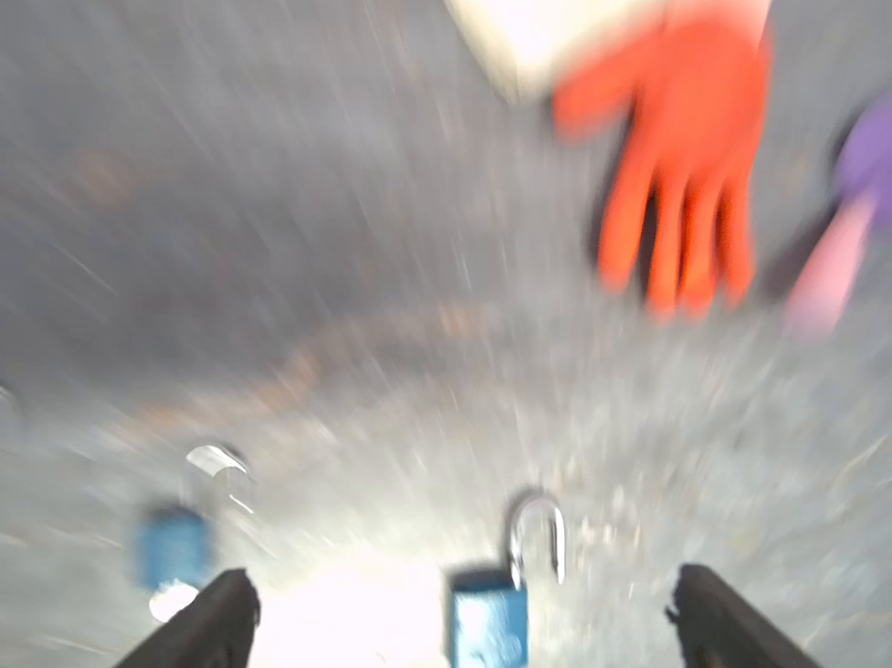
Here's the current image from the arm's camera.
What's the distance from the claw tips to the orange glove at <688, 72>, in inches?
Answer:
11.1 inches.
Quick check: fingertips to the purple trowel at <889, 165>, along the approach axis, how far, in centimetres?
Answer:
25.4 centimetres.
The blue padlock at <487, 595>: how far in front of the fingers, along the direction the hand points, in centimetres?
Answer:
8.3 centimetres.
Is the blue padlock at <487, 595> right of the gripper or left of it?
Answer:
Right.
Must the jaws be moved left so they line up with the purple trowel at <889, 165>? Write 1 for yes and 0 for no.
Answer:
0
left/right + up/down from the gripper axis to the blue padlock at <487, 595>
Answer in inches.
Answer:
0.7 inches to the right and 4.5 inches down.
